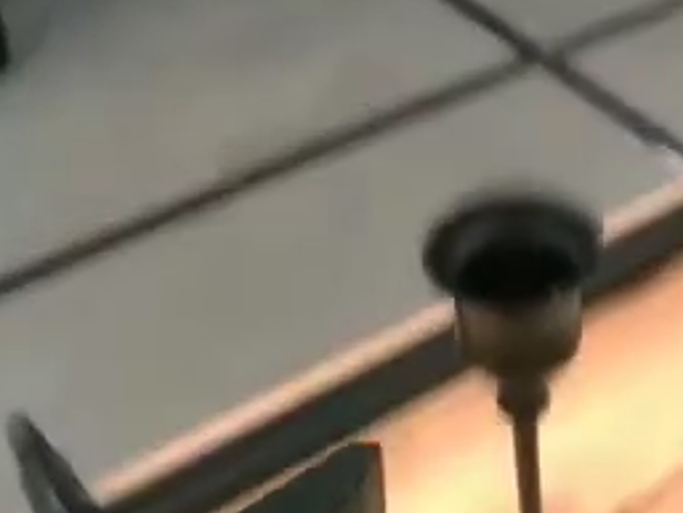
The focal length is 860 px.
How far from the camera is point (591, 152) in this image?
1.980 m

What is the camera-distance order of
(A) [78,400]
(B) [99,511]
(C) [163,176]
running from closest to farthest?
(B) [99,511] → (A) [78,400] → (C) [163,176]

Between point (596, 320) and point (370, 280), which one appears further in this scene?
point (370, 280)

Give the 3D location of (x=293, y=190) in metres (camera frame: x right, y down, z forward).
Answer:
(-0.096, -0.143, 1.982)

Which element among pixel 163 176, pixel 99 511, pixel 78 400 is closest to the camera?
pixel 99 511

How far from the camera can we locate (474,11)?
255.4cm

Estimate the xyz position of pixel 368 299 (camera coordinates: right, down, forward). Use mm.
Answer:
(57, 84, 1687)

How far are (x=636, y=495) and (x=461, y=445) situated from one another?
81 millimetres

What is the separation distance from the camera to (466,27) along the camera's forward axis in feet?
8.151

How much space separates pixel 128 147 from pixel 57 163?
0.532ft

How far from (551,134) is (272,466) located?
1808 millimetres

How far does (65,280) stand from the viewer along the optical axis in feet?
6.036

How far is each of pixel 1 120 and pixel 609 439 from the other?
2232mm

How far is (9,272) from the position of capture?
1881 mm

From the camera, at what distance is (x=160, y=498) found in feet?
1.197

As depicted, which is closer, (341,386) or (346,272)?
(341,386)

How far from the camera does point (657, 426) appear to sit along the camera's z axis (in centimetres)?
37.1

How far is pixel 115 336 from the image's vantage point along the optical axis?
5.565 feet

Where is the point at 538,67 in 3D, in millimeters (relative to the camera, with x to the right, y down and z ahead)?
(526, -501, 2289)

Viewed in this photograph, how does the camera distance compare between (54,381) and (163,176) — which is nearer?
(54,381)

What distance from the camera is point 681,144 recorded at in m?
1.953

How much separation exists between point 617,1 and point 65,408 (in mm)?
1863

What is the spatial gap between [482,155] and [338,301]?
56.8 centimetres
